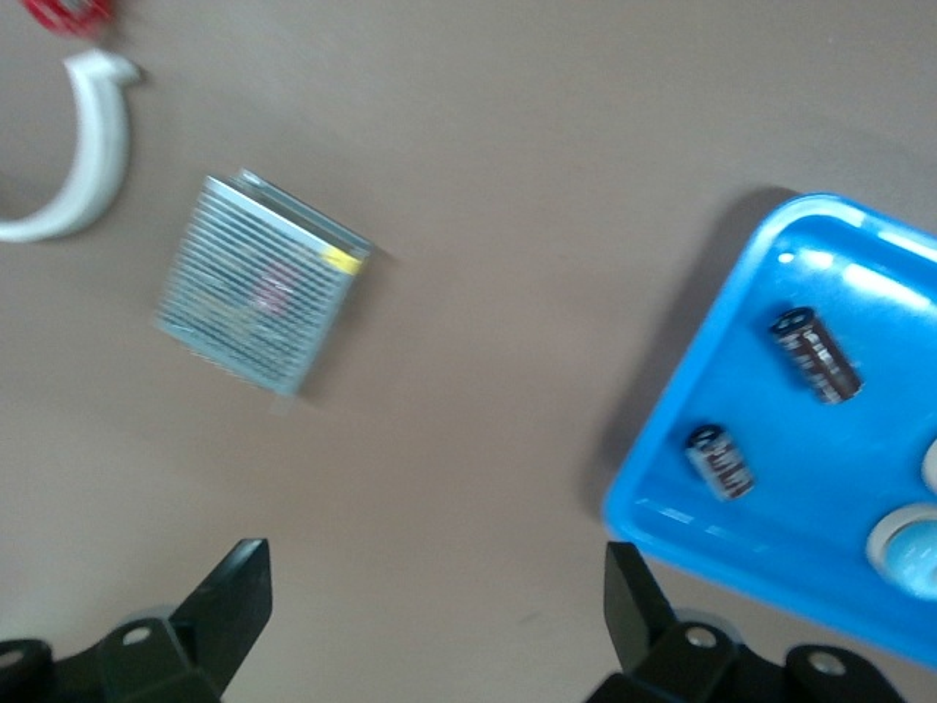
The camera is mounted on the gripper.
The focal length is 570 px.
If the hand sits mid-frame, which side of it, right or left, has more room to spare because of the white curved bracket? Answer: right
Fill the blank with right or left so the sentence is correct for the camera view: 'The gripper is not to the ___ of the white curved bracket.' Answer: left
